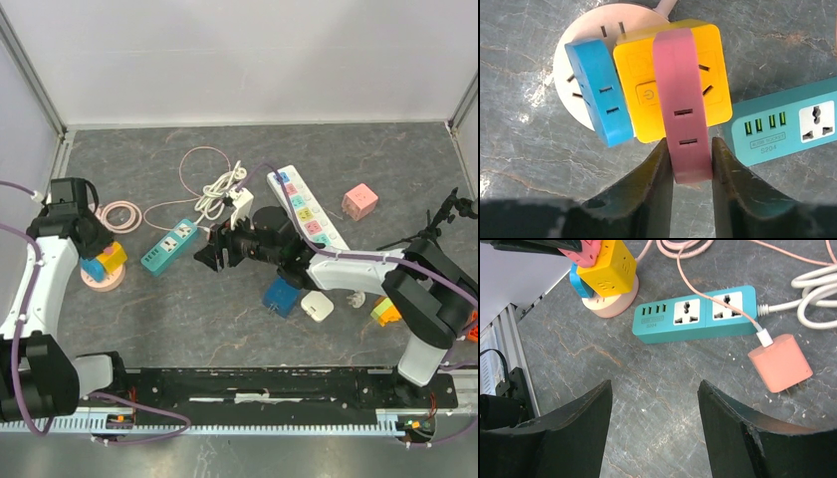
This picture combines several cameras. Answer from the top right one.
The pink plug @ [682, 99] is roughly 17 mm across.
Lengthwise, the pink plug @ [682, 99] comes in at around 66 mm.
